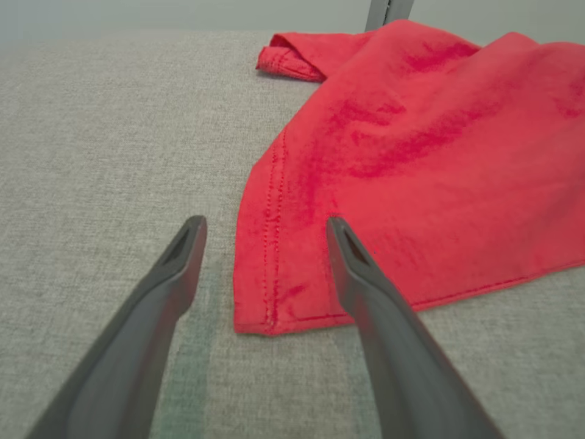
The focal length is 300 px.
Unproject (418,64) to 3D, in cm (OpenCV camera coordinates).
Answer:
(8.9, -11.0, 21.3)

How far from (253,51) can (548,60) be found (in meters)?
0.21

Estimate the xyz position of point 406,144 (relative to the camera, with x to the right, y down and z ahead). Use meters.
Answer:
(0.060, -0.040, 0.162)

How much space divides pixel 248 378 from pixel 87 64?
0.26 meters

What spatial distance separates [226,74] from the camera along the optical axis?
0.690 ft

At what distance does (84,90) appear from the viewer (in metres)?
0.19

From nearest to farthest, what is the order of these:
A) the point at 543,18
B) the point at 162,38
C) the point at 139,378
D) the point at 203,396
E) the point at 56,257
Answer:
the point at 139,378 < the point at 203,396 < the point at 56,257 < the point at 162,38 < the point at 543,18

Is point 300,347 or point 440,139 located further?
point 440,139

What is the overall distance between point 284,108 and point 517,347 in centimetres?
16.0

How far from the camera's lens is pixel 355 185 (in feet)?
0.48

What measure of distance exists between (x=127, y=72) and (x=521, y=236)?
26.3cm

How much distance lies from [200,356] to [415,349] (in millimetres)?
68

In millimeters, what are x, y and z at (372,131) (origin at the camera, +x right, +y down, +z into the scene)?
(44, -48, 164)

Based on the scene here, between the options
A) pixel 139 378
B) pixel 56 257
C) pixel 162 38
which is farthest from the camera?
pixel 162 38

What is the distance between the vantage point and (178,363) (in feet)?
0.32

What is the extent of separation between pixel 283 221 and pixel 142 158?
0.09 meters

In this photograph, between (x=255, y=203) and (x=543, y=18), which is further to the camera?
(x=543, y=18)

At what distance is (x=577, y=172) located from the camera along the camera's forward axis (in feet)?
0.50

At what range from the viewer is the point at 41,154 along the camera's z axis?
0.15m

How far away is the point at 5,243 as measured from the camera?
11.5 centimetres

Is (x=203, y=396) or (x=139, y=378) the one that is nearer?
(x=139, y=378)

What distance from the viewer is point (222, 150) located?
157 mm

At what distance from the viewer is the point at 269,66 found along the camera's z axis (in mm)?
203
